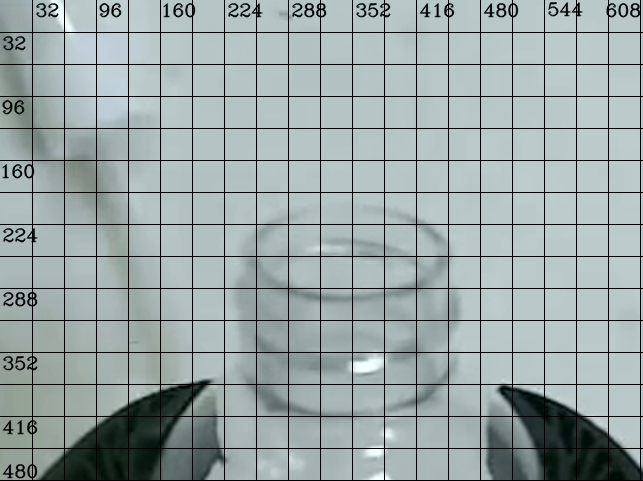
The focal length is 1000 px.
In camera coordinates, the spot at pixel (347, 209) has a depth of 23 cm.
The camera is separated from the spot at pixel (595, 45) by 24 cm.
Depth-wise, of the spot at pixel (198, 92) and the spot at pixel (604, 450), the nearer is the spot at pixel (604, 450).
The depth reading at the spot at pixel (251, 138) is 23 cm.
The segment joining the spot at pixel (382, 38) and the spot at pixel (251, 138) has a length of 4 cm.
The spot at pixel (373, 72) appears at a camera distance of 23 cm.
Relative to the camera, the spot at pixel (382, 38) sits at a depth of 23 cm.
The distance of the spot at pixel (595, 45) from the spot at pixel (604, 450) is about 15 cm.
